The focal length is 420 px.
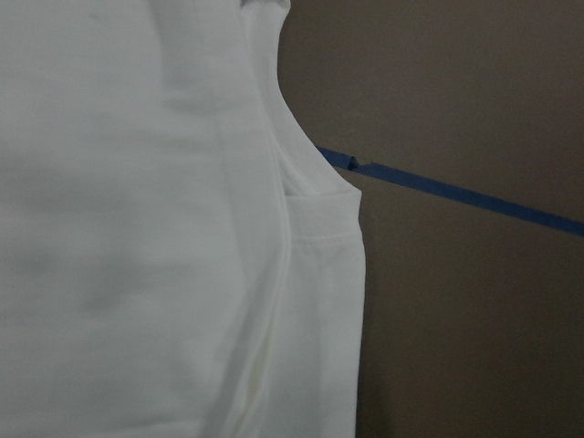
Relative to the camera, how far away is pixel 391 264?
213 mm

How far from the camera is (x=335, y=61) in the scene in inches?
10.63

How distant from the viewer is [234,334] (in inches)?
6.77

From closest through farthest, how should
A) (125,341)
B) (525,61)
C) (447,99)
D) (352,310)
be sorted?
(125,341), (352,310), (447,99), (525,61)

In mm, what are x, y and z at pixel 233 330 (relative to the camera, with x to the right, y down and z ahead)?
(-25, 46, 173)

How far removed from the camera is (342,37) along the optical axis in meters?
0.283

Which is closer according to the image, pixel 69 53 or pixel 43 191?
pixel 43 191

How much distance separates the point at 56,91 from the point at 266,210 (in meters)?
0.114

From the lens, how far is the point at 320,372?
0.176 meters

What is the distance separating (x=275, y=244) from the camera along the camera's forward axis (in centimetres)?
19.5

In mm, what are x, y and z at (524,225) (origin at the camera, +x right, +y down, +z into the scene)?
(137, 5, 250)

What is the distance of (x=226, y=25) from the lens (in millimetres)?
251

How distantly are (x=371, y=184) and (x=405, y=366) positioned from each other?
0.096m

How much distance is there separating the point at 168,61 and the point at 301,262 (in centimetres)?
12.9

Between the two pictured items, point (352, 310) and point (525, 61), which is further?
point (525, 61)

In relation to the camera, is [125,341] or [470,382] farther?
[470,382]

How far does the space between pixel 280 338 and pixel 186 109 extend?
122mm

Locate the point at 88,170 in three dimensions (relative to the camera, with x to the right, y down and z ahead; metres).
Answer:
(-0.090, -0.021, 0.185)

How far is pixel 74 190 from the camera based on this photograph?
18.0 centimetres

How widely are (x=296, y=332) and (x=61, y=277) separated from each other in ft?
0.315

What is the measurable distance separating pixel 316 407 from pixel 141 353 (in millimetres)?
71

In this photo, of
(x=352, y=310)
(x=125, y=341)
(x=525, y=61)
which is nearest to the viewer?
(x=125, y=341)

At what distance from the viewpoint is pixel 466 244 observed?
23.2 centimetres
